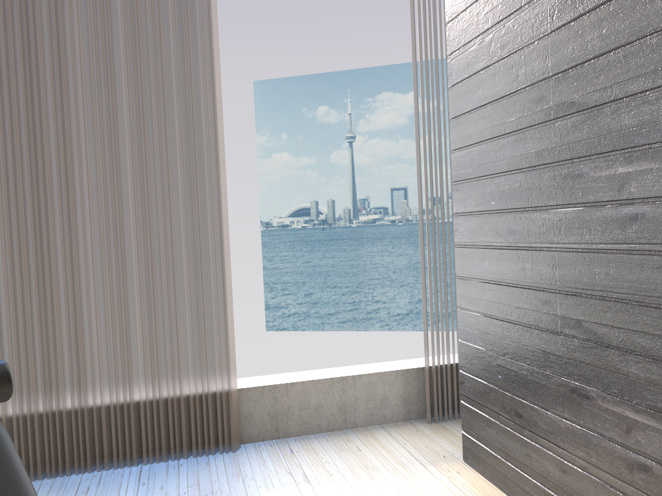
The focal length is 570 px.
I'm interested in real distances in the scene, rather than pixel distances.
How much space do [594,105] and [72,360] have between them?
215cm

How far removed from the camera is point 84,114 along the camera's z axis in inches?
93.3

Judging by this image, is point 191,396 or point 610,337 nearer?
point 610,337

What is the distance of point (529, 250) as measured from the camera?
1831 mm

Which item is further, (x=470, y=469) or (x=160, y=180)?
(x=160, y=180)

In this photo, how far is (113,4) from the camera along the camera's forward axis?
94.9 inches

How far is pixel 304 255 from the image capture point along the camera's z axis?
33.1 metres

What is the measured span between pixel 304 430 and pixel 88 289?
117 cm

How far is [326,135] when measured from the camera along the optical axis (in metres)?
32.4

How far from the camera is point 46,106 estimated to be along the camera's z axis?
7.66 feet

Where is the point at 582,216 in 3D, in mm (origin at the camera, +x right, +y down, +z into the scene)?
(693, -88, 1583)

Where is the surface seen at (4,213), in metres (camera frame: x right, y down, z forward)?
(-1.31, -0.14, 2.31)

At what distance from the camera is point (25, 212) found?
7.62 feet

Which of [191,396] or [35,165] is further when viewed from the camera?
[191,396]

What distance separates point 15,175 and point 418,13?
194 cm

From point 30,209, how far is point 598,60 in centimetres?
211

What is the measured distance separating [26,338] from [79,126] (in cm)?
90

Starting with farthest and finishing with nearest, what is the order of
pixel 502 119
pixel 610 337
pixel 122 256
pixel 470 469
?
pixel 122 256
pixel 470 469
pixel 502 119
pixel 610 337

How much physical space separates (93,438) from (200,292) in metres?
0.75

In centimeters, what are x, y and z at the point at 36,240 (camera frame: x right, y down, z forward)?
(-120, -3, 234)

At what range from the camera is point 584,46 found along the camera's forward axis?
1.54m

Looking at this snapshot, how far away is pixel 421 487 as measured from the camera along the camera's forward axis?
2.13m

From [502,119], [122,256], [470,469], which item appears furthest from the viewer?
[122,256]
